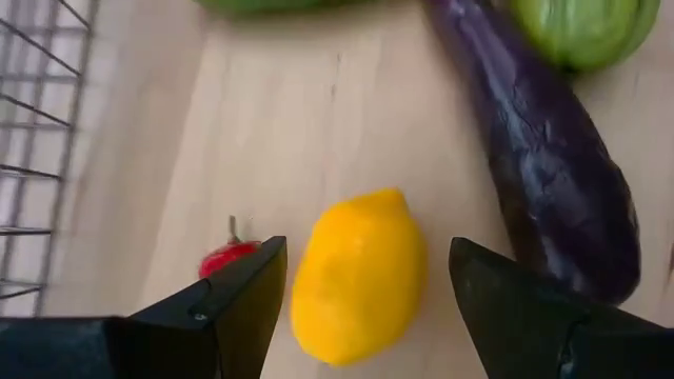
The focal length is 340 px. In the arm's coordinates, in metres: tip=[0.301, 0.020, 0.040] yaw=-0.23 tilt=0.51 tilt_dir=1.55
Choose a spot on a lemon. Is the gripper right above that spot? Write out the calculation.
Lemon: pixel (358, 276)
Where the gripper would land: (373, 251)
Offset right in the image: about -0.006 m
Offset up in the image: about -0.009 m
Image right, in the arm's axes = (cos(yaw), sin(yaw)) = (cos(-0.23), sin(-0.23)) = (0.974, -0.228)
Image up, in the arm's axes = (-sin(yaw), cos(yaw)) = (0.228, 0.974)
Move = offset right * image right + offset up * image up = -0.006 * (0.974, -0.228) + (-0.009) * (0.228, 0.974) = (-0.008, -0.007) m
Goal = tip + move = (0.301, 0.020) + (-0.008, -0.007) = (0.293, 0.013) m
Distance to move = sqrt((-0.008)^2 + (-0.007)^2) = 0.011 m
Lined up (within 0.02 m)? 0.011 < 0.02, so yes
